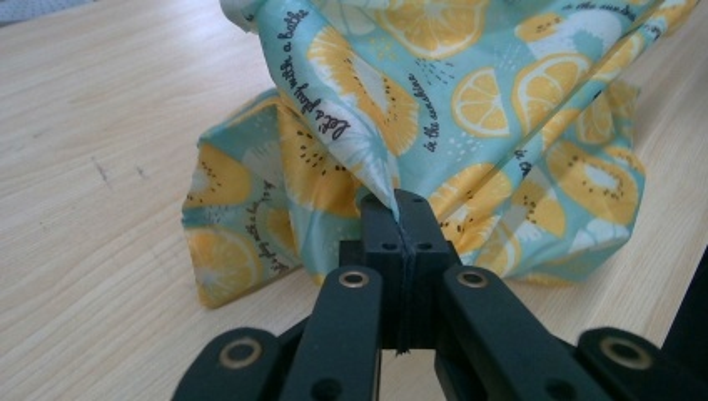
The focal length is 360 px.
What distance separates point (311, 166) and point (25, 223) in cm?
21.3

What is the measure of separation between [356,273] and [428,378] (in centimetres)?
12.5

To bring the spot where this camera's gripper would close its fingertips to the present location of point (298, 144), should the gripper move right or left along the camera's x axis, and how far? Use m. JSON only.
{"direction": "left", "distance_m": 0.030}

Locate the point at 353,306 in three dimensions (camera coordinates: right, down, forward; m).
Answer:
(0.000, 0.019, 0.064)

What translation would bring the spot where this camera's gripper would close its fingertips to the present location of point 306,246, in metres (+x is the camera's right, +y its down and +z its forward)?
(-0.028, 0.010, 0.028)

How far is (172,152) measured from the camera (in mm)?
264

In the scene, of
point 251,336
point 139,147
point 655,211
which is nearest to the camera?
point 251,336

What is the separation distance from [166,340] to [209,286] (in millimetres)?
33

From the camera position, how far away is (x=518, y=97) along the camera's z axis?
178 millimetres

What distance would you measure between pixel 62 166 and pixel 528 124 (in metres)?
0.302

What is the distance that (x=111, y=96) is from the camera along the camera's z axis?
307 millimetres

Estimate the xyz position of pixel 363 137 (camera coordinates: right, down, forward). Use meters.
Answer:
(0.002, -0.017, 0.100)

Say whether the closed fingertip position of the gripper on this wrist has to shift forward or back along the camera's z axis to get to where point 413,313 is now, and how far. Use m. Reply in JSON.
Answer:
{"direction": "back", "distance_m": 0.030}

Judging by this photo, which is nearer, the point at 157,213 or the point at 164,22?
the point at 157,213

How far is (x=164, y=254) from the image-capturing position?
0.212m

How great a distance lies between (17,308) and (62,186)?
8.7 cm

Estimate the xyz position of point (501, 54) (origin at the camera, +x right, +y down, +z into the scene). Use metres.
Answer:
(0.077, -0.076, 0.188)

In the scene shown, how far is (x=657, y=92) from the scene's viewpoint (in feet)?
1.031

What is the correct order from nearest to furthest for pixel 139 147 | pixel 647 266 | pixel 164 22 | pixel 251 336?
1. pixel 251 336
2. pixel 647 266
3. pixel 139 147
4. pixel 164 22

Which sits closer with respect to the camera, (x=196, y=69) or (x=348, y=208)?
(x=348, y=208)

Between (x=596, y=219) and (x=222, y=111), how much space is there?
272mm

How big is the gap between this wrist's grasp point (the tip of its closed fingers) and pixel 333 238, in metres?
0.033

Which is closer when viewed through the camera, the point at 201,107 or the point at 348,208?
the point at 348,208

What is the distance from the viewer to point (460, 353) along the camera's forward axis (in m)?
0.071

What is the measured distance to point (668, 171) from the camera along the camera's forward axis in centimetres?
25.8

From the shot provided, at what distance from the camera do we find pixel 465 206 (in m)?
0.161

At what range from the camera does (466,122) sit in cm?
17.1
